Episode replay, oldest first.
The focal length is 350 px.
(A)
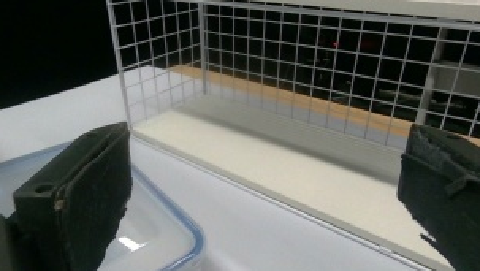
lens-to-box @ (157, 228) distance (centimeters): 22.1
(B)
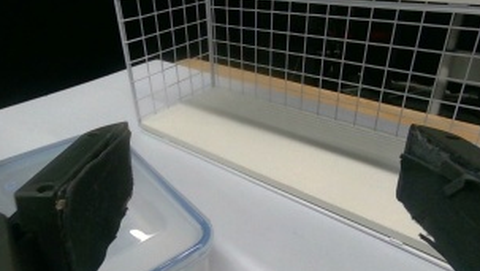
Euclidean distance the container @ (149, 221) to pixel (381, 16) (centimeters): 40.0
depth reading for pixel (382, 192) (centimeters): 33.0
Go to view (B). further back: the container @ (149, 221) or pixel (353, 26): pixel (353, 26)
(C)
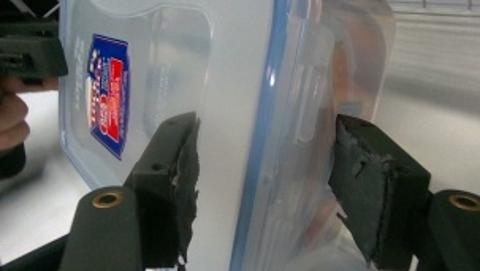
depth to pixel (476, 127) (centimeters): 16.0
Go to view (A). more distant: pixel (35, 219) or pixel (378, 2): pixel (378, 2)
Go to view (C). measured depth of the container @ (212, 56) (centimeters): 9.1
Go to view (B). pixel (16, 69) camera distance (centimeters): 65.2
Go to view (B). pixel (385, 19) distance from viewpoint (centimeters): 45.1
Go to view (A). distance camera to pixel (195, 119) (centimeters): 49.0
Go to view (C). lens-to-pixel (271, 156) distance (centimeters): 8.2
